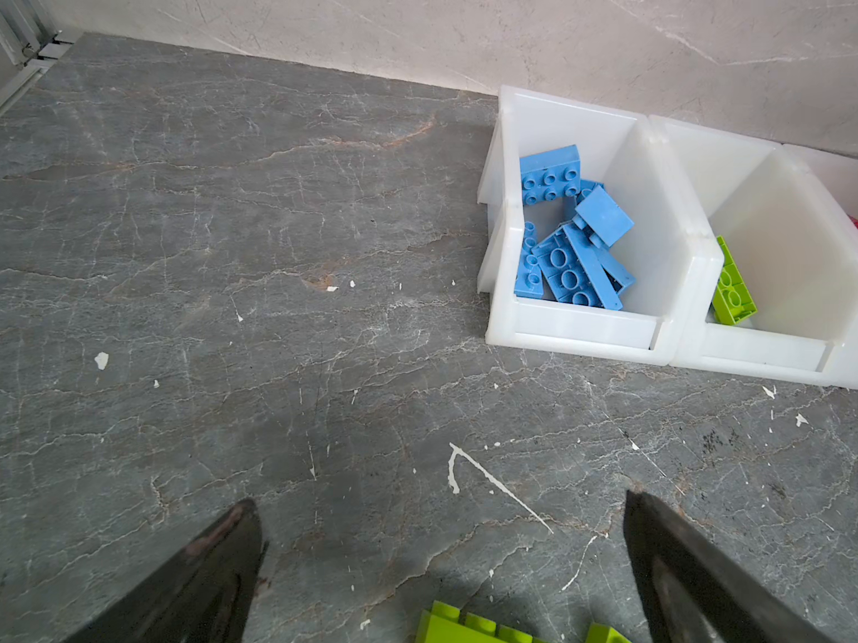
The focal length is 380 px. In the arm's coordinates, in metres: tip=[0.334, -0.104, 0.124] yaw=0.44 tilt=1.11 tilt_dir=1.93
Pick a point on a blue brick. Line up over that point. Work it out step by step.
Blue brick: at (550, 169)
Going straight down, the gripper lands at: (408, 569)
Gap right in the image: about 0.092 m
Gap up in the image: about 0.242 m
Image right, in the arm's axes = (cos(yaw), sin(yaw)) = (cos(0.44), sin(0.44)) = (0.905, 0.426)
Image up, in the arm's axes = (-sin(yaw), cos(yaw)) = (-0.426, 0.905)
Move = gap right * image right + gap up * image up = 0.092 * (0.905, 0.426) + 0.242 * (-0.426, 0.905) = (-0.020, 0.258) m
New position = tip + move = (0.334, -0.104) + (-0.020, 0.258) = (0.314, 0.154) m
Distance to move = sqrt((-0.020)^2 + 0.258^2) = 0.259 m
Already lined up (within 0.02 m)? 0.259 >= 0.02, so no
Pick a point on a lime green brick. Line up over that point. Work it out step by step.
Lime green brick: at (732, 301)
Going straight down, the gripper lands at: (408, 569)
Gap right in the image: about 0.244 m
Gap up in the image: about 0.166 m
Image right, in the arm's axes = (cos(yaw), sin(yaw)) = (cos(0.44), sin(0.44)) = (0.905, 0.426)
Image up, in the arm's axes = (-sin(yaw), cos(yaw)) = (-0.426, 0.905)
Move = gap right * image right + gap up * image up = 0.244 * (0.905, 0.426) + 0.166 * (-0.426, 0.905) = (0.150, 0.254) m
New position = tip + move = (0.334, -0.104) + (0.150, 0.254) = (0.484, 0.150) m
Distance to move = sqrt(0.150^2 + 0.254^2) = 0.295 m
Already lined up (within 0.02 m)? 0.295 >= 0.02, so no
